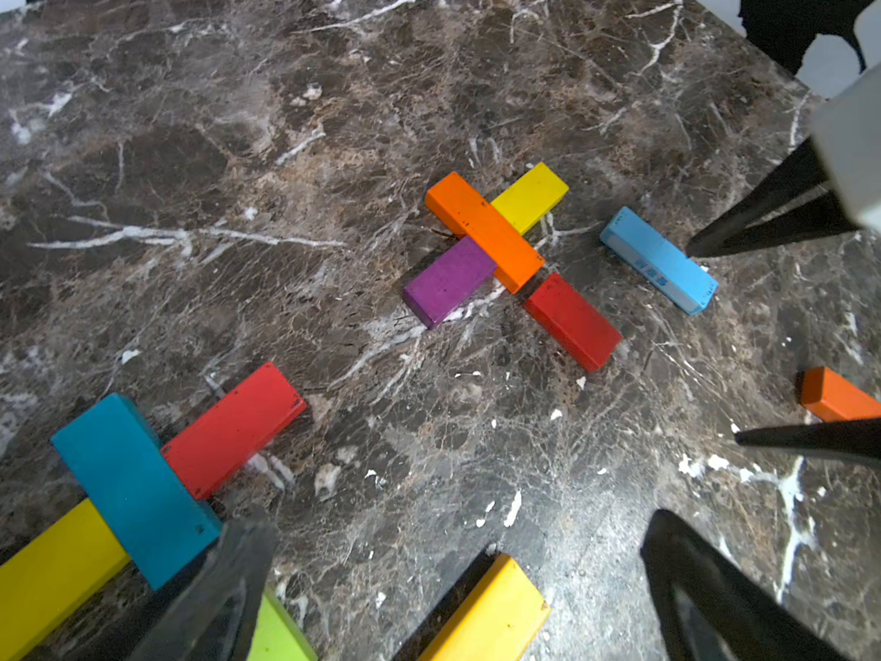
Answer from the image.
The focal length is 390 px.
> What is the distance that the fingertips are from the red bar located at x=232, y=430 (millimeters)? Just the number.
144
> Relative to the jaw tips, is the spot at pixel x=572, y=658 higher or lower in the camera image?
Lower.
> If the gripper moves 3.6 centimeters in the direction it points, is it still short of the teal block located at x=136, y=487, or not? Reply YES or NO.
YES.
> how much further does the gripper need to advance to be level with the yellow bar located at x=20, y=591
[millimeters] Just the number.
29
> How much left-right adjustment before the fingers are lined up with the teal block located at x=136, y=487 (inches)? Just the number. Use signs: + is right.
-5.5
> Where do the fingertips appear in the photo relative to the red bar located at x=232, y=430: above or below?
Below.
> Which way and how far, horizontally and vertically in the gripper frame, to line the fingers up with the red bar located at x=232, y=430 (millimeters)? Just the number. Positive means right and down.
(-106, 50)
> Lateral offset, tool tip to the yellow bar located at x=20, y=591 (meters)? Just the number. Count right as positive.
-0.172
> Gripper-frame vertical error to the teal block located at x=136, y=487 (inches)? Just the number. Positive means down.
2.4
